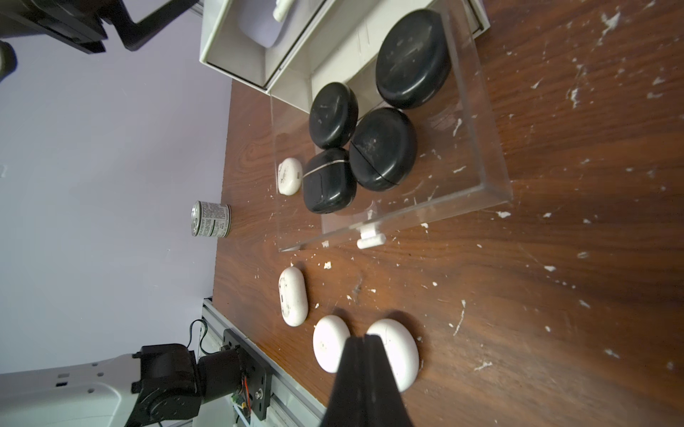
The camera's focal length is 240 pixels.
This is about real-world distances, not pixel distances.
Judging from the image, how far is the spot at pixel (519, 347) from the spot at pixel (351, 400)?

It's about 13.3 cm.

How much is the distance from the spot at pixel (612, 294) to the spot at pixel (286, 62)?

I get 24.8 cm.

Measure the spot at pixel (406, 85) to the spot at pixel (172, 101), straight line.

Close to 70.2 cm.

